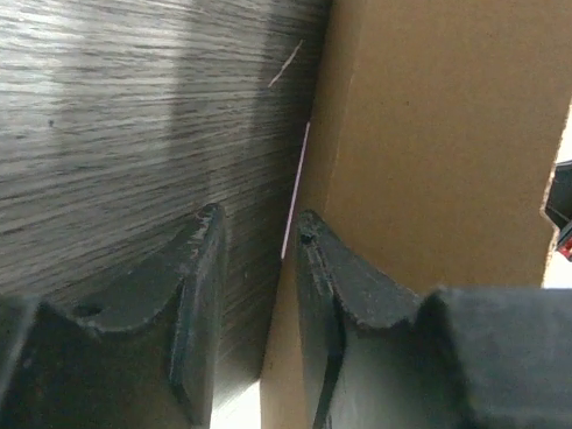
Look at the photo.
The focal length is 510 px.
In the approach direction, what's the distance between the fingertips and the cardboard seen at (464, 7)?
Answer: ~0.022m
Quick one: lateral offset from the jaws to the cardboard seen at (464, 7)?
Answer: right 0.050m
